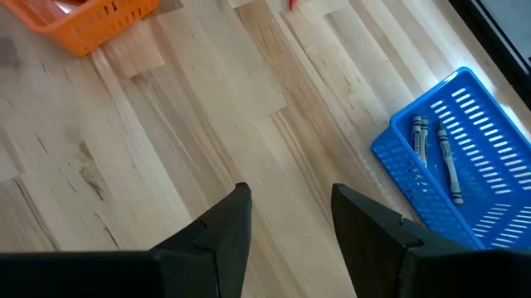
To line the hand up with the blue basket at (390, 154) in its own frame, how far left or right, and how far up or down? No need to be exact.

right 10 cm, down 3 cm

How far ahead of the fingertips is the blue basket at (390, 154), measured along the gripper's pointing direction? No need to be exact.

13 cm

